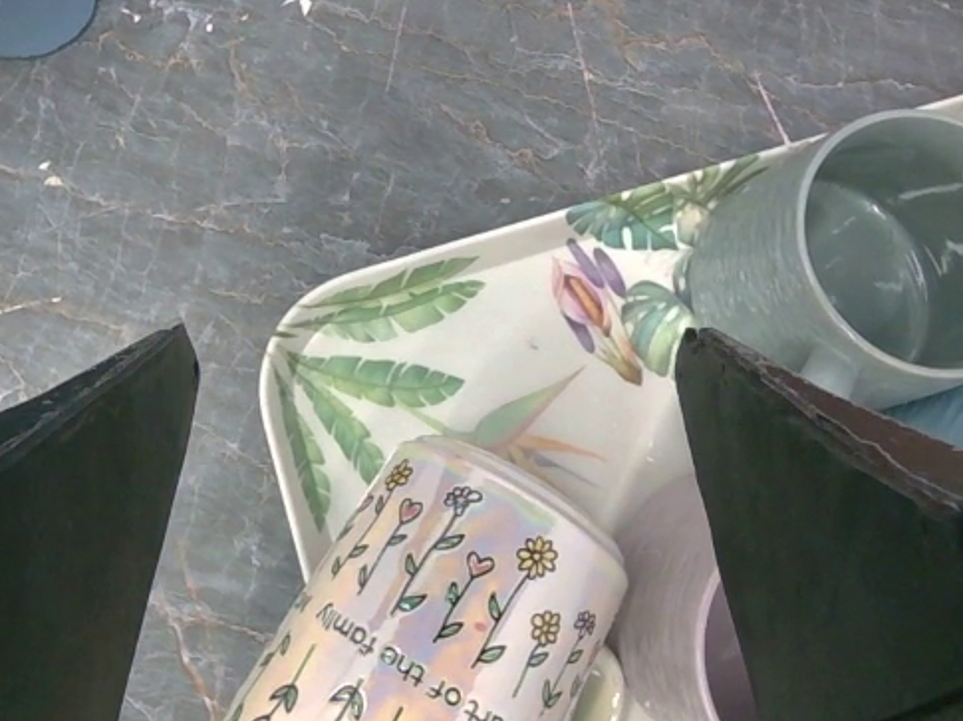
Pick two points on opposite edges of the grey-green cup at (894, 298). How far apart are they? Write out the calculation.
True size ~ 8.5 cm
Opposite edges: (816, 141), (940, 389)
Size in pixels = sqrt((940 - 816)**2 + (389 - 141)**2) = 277 px
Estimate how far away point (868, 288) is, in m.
0.343
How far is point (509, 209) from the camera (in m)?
0.359
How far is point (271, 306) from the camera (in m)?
0.343
